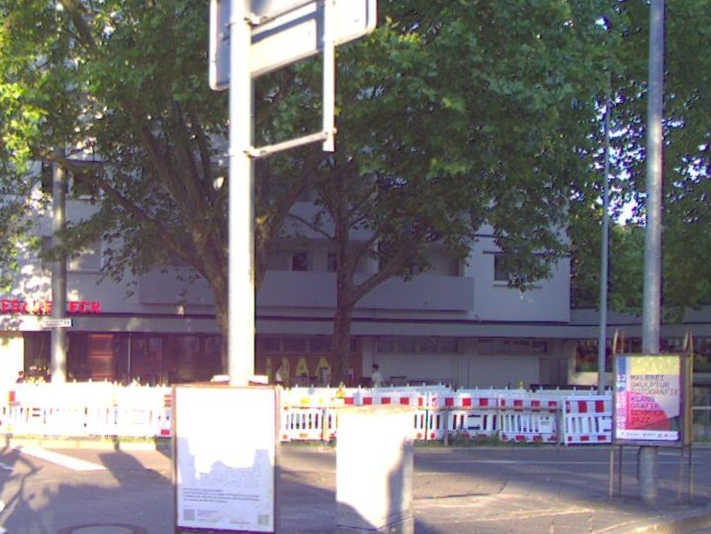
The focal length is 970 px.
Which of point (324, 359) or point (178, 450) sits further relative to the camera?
point (324, 359)

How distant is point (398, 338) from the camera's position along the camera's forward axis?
43.2 m

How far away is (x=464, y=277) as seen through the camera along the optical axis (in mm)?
44244

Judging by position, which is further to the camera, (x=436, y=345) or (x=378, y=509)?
(x=436, y=345)

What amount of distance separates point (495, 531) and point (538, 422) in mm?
18143

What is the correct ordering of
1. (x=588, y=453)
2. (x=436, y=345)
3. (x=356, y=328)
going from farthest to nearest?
(x=436, y=345)
(x=356, y=328)
(x=588, y=453)

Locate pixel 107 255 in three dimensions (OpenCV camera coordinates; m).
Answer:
(-9.51, -0.50, 36.90)

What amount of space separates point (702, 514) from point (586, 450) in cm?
1038

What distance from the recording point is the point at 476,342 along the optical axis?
44.7 meters

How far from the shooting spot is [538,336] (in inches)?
1842

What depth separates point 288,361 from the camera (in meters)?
40.3

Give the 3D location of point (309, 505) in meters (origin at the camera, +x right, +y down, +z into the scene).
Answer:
(-0.42, 2.10, 8.96)

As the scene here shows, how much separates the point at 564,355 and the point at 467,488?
35.6m

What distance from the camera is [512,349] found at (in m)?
45.8

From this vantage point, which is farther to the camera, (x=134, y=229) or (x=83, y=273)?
(x=83, y=273)

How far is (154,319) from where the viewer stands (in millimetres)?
35610

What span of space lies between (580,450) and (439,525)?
12737 millimetres

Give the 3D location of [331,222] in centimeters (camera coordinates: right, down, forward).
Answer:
(-107, -174, 4133)

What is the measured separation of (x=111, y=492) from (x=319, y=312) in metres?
31.5

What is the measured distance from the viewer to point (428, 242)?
1545 inches

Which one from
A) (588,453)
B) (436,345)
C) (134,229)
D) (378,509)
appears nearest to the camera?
(378,509)

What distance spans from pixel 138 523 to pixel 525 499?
4104 mm

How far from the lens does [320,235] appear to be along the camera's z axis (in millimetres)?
41473
